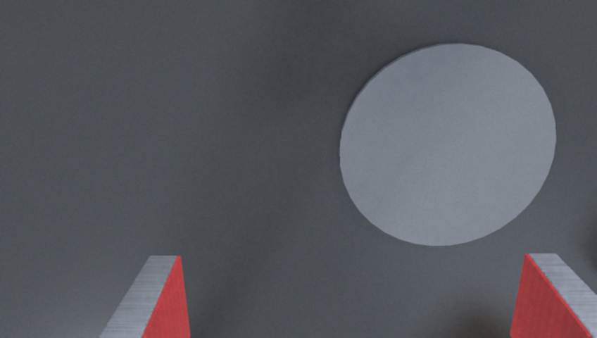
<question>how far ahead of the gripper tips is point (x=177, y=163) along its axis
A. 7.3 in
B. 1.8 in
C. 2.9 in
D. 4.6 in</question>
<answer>D</answer>
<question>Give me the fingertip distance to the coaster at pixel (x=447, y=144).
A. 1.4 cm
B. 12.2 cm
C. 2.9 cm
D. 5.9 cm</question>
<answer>B</answer>
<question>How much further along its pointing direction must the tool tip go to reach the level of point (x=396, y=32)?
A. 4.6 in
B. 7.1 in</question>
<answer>A</answer>
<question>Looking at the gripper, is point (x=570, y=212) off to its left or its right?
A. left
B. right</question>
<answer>B</answer>
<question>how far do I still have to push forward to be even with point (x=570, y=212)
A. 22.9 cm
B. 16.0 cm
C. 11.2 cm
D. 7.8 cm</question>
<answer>C</answer>
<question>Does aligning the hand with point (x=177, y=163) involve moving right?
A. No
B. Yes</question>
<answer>A</answer>
